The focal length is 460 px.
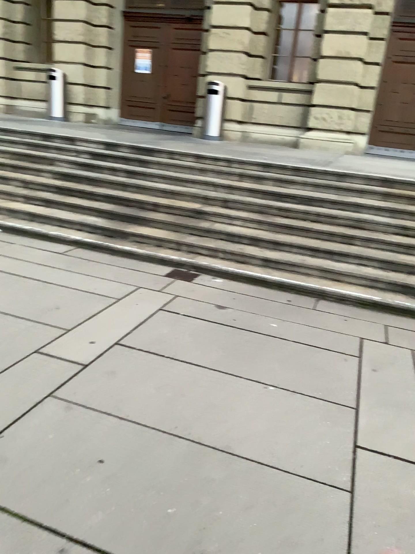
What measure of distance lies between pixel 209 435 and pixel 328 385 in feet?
3.32

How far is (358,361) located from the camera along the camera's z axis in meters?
3.45

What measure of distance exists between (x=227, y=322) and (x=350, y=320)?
1.21 metres

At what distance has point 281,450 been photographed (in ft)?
7.80

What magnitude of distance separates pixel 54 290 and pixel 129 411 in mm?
1948

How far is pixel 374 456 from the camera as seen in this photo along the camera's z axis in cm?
239

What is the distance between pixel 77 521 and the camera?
6.00 ft

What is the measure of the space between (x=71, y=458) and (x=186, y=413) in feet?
2.26

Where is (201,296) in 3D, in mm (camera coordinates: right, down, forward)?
(-55, 246, 4414)

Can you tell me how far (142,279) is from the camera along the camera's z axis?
468 cm

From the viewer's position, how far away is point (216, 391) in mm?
2855

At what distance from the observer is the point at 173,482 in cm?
209

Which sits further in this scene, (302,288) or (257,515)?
(302,288)

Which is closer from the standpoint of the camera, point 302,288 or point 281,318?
point 281,318

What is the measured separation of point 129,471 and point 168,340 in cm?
141

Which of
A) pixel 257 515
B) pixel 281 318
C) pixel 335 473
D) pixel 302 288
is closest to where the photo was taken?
pixel 257 515

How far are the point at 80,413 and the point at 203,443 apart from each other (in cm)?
69

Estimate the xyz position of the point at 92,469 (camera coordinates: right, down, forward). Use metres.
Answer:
(-0.52, 0.91, 2.11)

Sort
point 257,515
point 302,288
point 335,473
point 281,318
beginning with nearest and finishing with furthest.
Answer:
point 257,515
point 335,473
point 281,318
point 302,288

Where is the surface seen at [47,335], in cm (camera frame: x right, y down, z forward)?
(-115, 47, 331)

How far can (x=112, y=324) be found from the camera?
3607 mm

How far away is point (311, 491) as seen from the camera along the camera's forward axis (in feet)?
6.95
